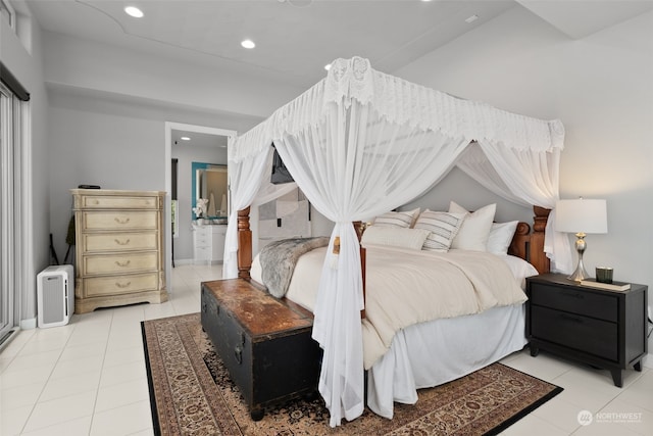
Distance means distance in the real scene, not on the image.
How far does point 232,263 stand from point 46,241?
2.27m

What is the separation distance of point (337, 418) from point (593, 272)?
2509mm

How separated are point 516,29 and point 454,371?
331cm

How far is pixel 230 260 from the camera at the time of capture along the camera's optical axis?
3.40 m

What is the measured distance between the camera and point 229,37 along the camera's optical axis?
370cm

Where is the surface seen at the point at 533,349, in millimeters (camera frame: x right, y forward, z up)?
(1654, 2598, -1054)

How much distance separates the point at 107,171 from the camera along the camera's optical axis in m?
4.29

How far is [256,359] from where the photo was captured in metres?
1.75

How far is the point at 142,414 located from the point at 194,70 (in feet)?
13.4

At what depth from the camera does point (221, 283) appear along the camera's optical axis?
3.01 meters

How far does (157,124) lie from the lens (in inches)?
179

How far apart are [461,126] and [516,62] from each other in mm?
1730

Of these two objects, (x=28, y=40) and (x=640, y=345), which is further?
(x=28, y=40)

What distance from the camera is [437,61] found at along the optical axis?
4.09 meters

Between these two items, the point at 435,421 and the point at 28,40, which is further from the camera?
the point at 28,40

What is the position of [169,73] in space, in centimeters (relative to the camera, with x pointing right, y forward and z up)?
(-204, 422, 189)

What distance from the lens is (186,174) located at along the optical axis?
23.5 ft

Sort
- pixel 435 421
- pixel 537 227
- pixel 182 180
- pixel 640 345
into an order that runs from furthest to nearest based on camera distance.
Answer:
pixel 182 180, pixel 537 227, pixel 640 345, pixel 435 421

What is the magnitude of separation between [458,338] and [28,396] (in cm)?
278

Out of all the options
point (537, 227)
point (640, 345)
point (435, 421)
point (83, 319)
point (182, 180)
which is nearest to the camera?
point (435, 421)

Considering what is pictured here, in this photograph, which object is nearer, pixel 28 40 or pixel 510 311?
pixel 510 311

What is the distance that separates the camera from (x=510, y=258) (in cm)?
286

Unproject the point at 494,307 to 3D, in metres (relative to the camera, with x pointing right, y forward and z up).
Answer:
(1.26, 2.44, -0.67)
